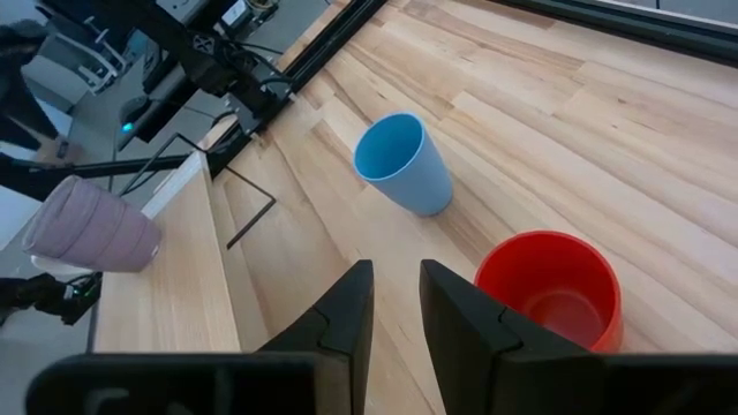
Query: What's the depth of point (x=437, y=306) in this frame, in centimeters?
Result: 9.1 cm
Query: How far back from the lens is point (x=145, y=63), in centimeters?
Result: 115.1 cm
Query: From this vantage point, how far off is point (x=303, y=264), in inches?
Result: 19.5 in
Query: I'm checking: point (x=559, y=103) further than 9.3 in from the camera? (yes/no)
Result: Yes
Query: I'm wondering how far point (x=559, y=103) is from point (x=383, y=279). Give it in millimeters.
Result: 268 mm
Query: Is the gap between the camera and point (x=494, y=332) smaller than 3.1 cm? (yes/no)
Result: No
